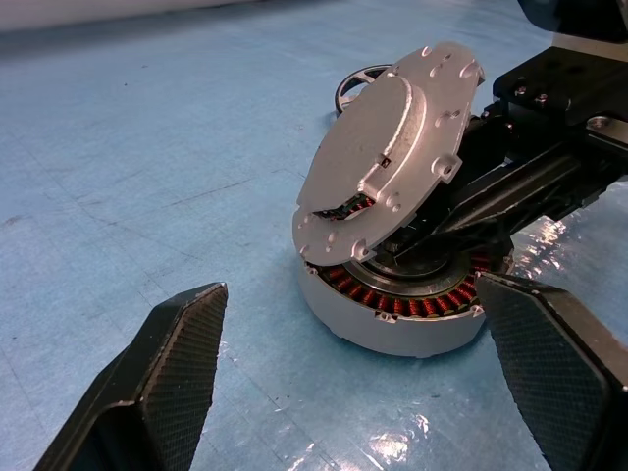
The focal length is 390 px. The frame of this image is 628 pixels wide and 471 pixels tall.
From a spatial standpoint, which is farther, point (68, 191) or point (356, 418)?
point (68, 191)

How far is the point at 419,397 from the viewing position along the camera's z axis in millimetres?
144

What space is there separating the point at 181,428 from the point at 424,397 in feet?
0.326

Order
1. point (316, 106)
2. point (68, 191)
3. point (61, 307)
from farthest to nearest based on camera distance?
point (316, 106) → point (68, 191) → point (61, 307)

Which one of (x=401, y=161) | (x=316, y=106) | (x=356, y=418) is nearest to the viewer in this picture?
(x=401, y=161)

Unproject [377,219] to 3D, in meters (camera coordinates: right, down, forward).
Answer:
(0.019, -0.006, 0.117)

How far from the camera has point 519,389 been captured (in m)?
0.085

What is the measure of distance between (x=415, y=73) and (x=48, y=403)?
0.172 metres

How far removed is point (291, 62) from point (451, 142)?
1.087ft

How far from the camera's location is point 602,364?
0.203 feet

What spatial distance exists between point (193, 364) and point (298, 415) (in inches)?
2.74

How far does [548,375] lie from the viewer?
2.91 inches

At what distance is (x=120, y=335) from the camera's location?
0.156m

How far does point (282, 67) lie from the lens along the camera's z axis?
381 mm

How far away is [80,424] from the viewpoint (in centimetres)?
5.7

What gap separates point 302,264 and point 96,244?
0.111 metres

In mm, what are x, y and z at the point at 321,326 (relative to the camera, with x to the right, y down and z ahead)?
(3, 37, 164)

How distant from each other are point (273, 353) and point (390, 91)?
10.7cm

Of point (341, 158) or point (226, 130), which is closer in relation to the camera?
point (341, 158)

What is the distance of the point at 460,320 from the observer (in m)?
0.137

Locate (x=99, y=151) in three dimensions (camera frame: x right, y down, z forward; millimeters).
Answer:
(-142, -58, 254)

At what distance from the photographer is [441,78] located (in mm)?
121

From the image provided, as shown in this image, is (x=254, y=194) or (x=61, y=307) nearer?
(x=61, y=307)
